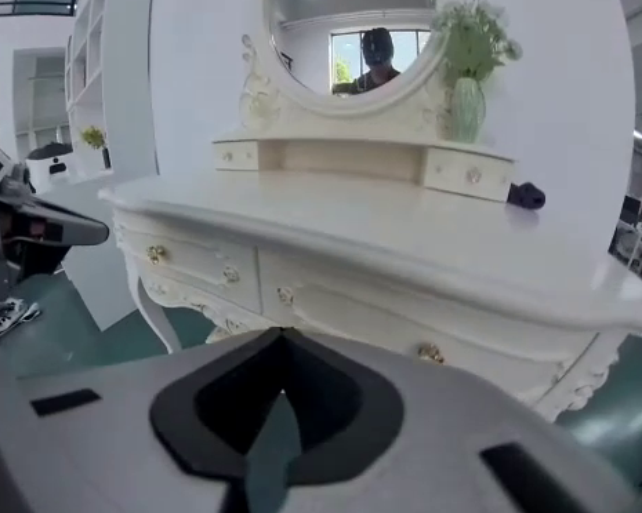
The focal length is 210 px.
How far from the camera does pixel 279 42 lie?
0.39m

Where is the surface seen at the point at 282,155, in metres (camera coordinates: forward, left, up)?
(0.527, 0.102, 0.283)

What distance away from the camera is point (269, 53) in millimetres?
393

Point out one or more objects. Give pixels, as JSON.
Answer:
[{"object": "vase", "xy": [465, 99]}]

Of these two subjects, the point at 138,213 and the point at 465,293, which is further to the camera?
the point at 138,213

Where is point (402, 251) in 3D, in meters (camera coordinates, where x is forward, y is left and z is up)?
(0.165, -0.065, 0.003)

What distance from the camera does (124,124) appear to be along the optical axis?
0.56 metres

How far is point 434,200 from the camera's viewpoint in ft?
1.01

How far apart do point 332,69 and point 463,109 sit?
1.092ft

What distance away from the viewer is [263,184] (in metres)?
0.35

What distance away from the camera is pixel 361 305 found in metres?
0.20

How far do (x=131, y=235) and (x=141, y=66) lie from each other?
973 mm

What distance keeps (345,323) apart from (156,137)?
1.15 meters

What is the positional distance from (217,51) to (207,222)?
2.255ft

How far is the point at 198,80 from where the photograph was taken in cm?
49.9

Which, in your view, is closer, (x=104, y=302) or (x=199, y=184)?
(x=199, y=184)

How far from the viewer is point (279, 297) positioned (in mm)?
250

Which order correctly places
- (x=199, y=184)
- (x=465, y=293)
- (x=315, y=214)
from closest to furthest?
(x=465, y=293)
(x=315, y=214)
(x=199, y=184)
